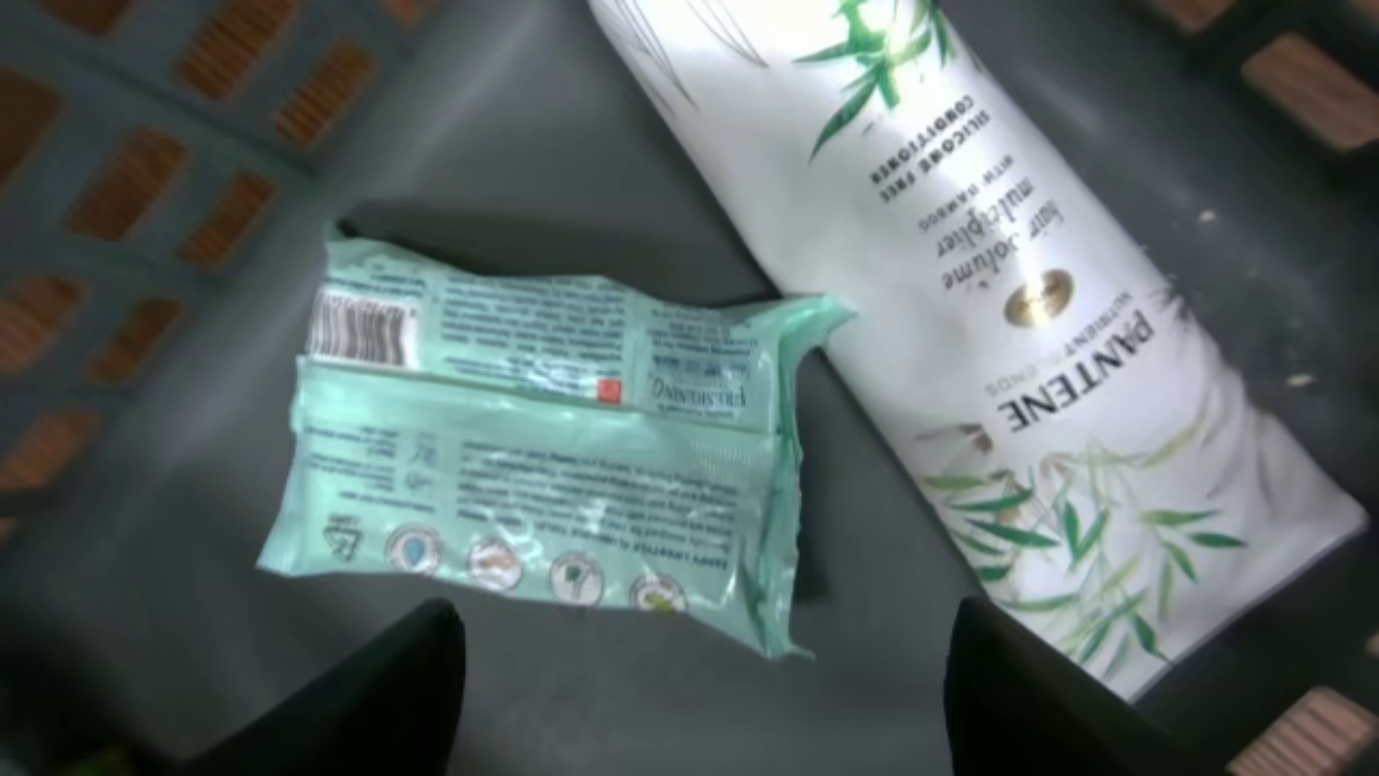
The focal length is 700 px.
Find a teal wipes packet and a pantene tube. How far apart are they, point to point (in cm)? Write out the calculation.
Teal wipes packet: pixel (548, 460), depth ≈ 14.8 cm
Pantene tube: pixel (1132, 496), depth ≈ 12.7 cm
Offset in the image plane ≈ 11.1 cm
Depth offset = 14.8 − 12.7 = 2.1 cm
Distance = √(offset in the image plane² + depth offset²) = √(11.1² + 2.1²) = 11.3 cm
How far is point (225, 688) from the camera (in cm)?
18.6
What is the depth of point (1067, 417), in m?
0.123
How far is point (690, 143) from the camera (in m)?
0.141
